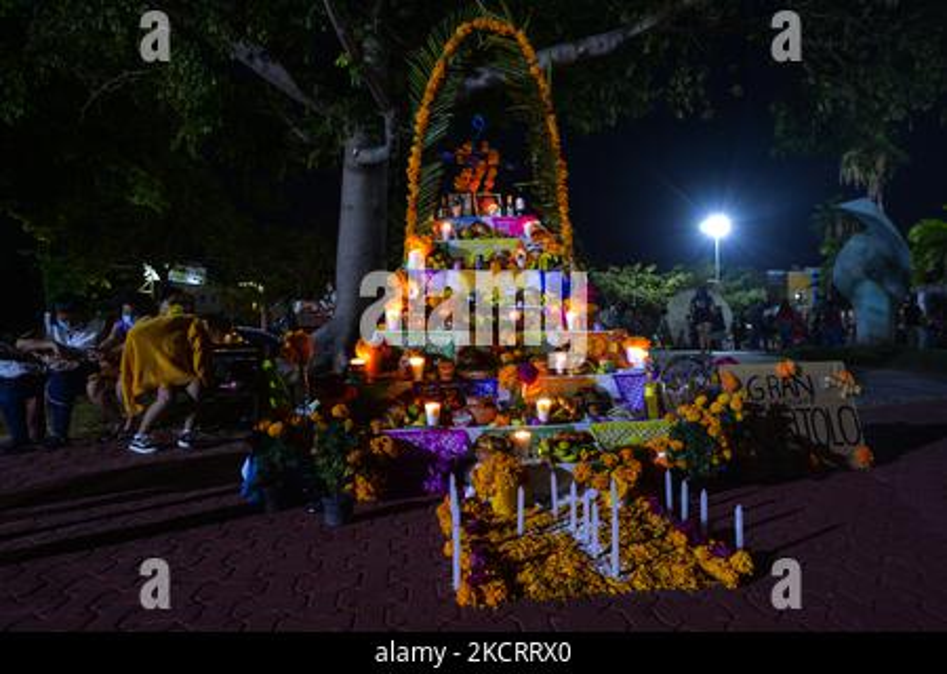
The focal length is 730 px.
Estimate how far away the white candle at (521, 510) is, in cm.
549.6
